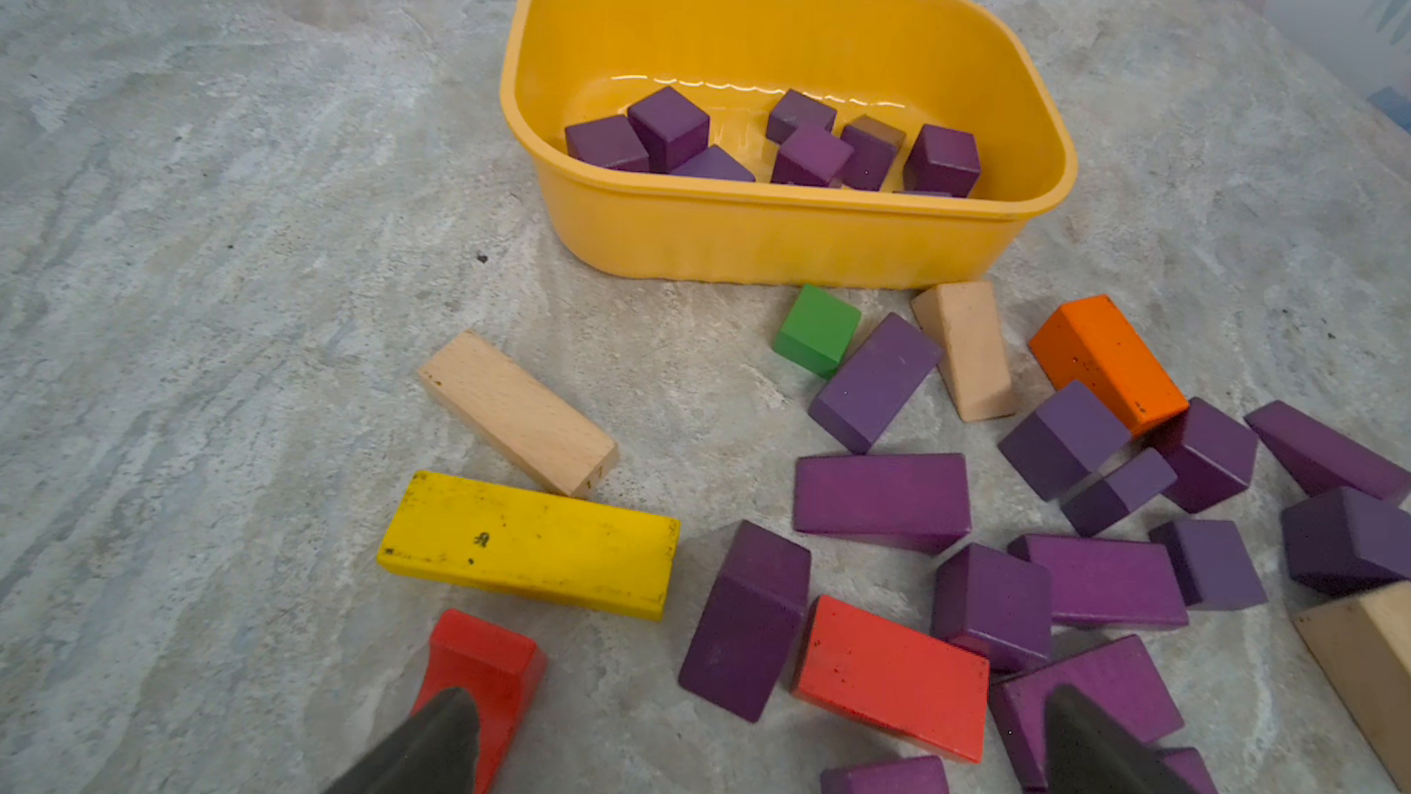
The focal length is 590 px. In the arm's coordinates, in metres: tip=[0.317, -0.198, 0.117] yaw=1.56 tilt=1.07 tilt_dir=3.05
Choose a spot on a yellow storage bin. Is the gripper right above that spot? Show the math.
Yellow storage bin: pixel (631, 19)
Where the gripper would land: (712, 751)
Offset right in the picture ≈ -0.061 m
Offset up in the picture ≈ 0.304 m
Picture right, in the arm's axes = (cos(yaw), sin(yaw)) = (cos(1.56), sin(1.56)) = (0.011, 1.000)
Picture up, in the arm's axes = (-sin(yaw), cos(yaw)) = (-1.000, 0.011)
Move = offset right * picture right + offset up * picture up = -0.061 * (0.011, 1.000) + 0.304 * (-1.000, 0.011) = (-0.305, -0.058) m
New position = tip + move = (0.317, -0.198) + (-0.305, -0.058) = (0.012, -0.256) m
Length of the move = sqrt((-0.305)^2 + (-0.058)^2) = 0.310 m
Lined up (within 0.02 m)? 0.310 >= 0.02, so no
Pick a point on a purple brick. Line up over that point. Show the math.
Purple brick: pixel (748, 630)
Where the gripper would land: (712, 751)
Offset right in the picture ≈ 0.008 m
Offset up in the picture ≈ 0.028 m
Picture right, in the arm's axes = (cos(yaw), sin(yaw)) = (cos(1.56), sin(1.56)) = (0.011, 1.000)
Picture up, in the arm's axes = (-sin(yaw), cos(yaw)) = (-1.000, 0.011)
Move = offset right * picture right + offset up * picture up = 0.008 * (0.011, 1.000) + 0.028 * (-1.000, 0.011) = (-0.028, 0.008) m
New position = tip + move = (0.317, -0.198) + (-0.028, 0.008) = (0.289, -0.190) m
Length of the move = sqrt((-0.028)^2 + 0.008^2) = 0.029 m
Lined up already (within 0.02 m)? 0.029 >= 0.02, so no
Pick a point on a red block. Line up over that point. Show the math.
Red block: pixel (882, 674)
Where the gripper would land: (712, 751)
Offset right in the picture ≈ 0.052 m
Offset up in the picture ≈ 0.019 m
Picture right, in the arm's axes = (cos(yaw), sin(yaw)) = (cos(1.56), sin(1.56)) = (0.011, 1.000)
Picture up, in the arm's axes = (-sin(yaw), cos(yaw)) = (-1.000, 0.011)
Move = offset right * picture right + offset up * picture up = 0.052 * (0.011, 1.000) + 0.019 * (-1.000, 0.011) = (-0.018, 0.052) m
New position = tip + move = (0.317, -0.198) + (-0.018, 0.052) = (0.299, -0.146) m
Length of the move = sqrt((-0.018)^2 + 0.052^2) = 0.055 m
Lined up already (within 0.02 m)? 0.055 >= 0.02, so no
